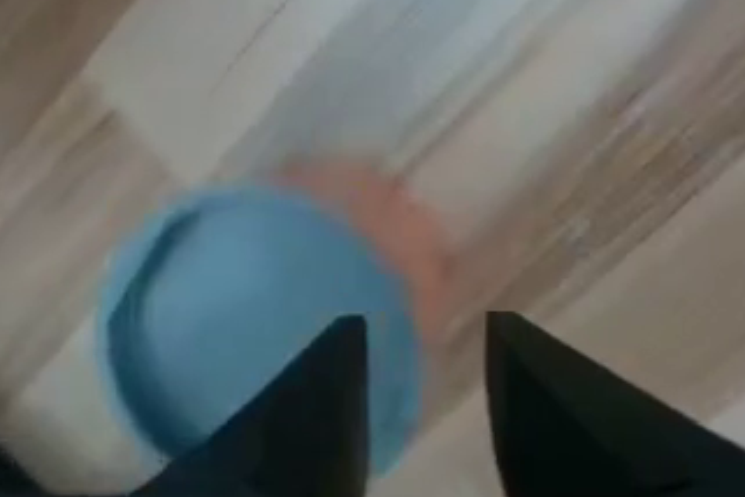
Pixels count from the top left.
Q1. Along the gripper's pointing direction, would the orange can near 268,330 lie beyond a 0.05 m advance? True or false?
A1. False

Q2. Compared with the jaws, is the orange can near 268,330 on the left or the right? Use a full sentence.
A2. To line up with the orange can near 268,330, the gripper must shift left.

